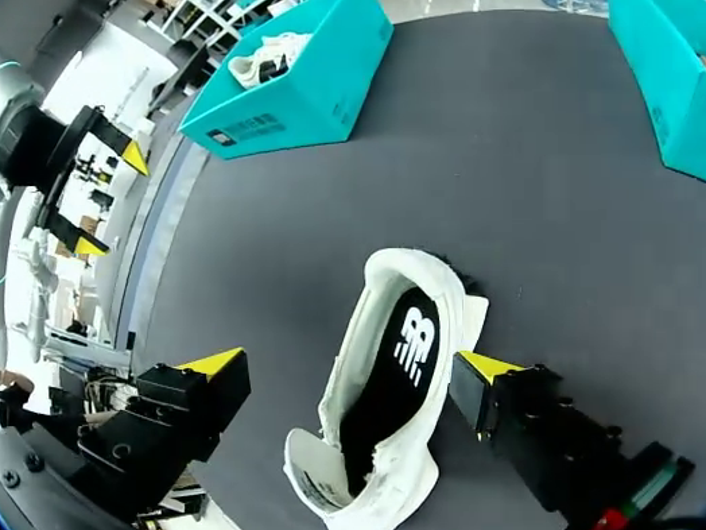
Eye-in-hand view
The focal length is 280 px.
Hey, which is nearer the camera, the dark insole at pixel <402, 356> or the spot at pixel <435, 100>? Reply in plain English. The dark insole at pixel <402, 356>, it seems.
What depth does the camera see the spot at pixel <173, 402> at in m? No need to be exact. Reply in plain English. Around 0.06 m.
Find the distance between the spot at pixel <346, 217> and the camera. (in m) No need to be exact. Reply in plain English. That's 0.34 m.
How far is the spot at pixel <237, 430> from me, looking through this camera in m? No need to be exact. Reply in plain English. 0.34 m.
